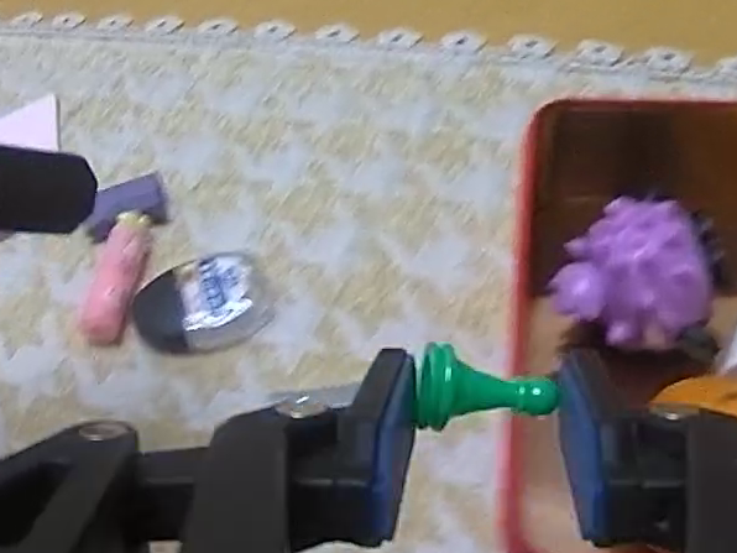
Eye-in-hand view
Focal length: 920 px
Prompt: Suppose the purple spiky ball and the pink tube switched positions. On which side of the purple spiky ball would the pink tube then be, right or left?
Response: right

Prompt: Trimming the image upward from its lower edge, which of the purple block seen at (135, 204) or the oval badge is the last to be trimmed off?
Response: the purple block

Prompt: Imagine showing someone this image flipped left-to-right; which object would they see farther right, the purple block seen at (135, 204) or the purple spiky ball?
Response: the purple block

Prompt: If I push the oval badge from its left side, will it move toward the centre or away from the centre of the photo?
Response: toward the centre

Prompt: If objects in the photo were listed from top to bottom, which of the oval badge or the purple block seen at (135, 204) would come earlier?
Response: the purple block

